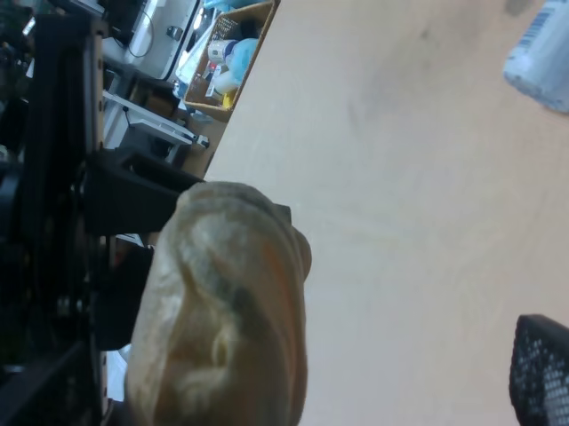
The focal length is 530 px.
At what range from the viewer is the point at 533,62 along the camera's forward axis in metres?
0.310

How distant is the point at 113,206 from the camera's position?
207 millimetres

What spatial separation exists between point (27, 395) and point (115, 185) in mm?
123

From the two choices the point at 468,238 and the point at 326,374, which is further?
the point at 326,374

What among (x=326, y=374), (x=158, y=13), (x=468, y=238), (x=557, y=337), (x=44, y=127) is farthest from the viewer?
(x=158, y=13)

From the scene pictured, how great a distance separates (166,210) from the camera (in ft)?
0.683

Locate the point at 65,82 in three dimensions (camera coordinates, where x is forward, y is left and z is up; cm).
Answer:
(19.9, 8.0, 4.9)

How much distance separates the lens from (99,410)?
11.4cm

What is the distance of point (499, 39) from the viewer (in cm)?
41.3

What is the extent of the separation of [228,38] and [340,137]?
107.6 centimetres

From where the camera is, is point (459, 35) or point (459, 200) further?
point (459, 35)

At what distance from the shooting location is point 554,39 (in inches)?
11.95

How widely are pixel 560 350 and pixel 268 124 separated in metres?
0.628

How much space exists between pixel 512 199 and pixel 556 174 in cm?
3.1

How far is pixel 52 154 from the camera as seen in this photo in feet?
0.641

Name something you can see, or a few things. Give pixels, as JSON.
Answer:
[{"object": "loaf", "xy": [223, 311]}]

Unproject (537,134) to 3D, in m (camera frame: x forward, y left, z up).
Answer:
(0.351, -0.165, 0.054)

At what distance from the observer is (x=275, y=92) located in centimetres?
72.5
